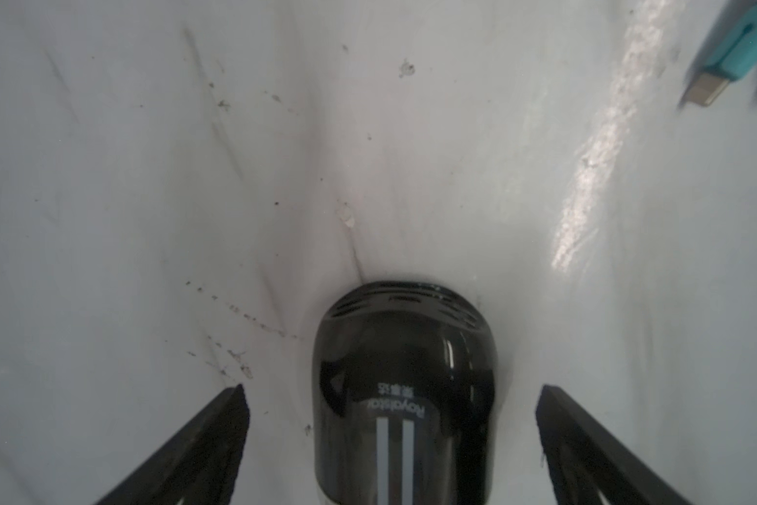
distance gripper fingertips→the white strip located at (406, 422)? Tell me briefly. Looks like 7 millimeters.
